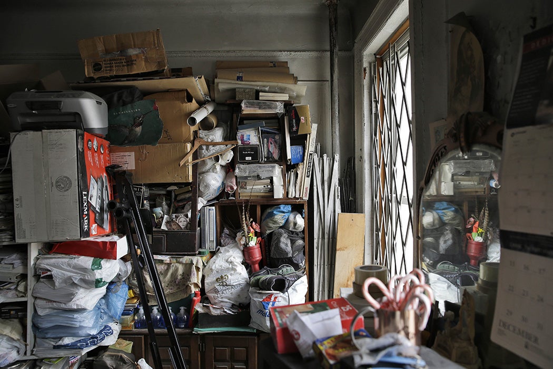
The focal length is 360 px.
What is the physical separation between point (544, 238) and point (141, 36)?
2.87 meters

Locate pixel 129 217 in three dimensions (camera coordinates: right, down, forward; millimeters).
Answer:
(-1016, 231, 2482)

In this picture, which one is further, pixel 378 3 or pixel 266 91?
pixel 266 91

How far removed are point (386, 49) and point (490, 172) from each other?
7.27ft

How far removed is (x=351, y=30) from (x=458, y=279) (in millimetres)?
2860

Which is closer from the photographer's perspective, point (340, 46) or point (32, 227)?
point (32, 227)

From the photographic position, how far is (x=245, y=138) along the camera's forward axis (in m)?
3.15

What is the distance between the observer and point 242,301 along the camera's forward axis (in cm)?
300

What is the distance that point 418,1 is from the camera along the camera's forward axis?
5.48ft

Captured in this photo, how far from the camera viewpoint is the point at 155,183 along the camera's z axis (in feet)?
10.1

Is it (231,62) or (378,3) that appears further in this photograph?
(231,62)

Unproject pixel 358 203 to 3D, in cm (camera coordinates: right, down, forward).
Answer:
(76, 17, 333)

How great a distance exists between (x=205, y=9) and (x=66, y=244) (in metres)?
2.44

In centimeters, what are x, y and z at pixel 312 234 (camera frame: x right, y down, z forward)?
(34, 47, 336)

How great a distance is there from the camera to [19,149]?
2.27m

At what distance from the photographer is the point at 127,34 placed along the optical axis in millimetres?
2783

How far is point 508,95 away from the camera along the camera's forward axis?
102cm

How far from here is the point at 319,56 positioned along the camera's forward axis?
3477 mm

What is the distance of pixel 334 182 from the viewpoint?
10.7 ft

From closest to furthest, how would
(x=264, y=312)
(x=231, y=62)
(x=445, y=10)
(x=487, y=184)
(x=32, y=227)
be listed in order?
(x=487, y=184) < (x=445, y=10) < (x=32, y=227) < (x=264, y=312) < (x=231, y=62)

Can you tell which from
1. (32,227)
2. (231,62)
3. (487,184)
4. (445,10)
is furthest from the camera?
(231,62)

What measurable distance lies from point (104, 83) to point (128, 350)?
6.92ft

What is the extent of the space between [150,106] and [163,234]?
1.06m
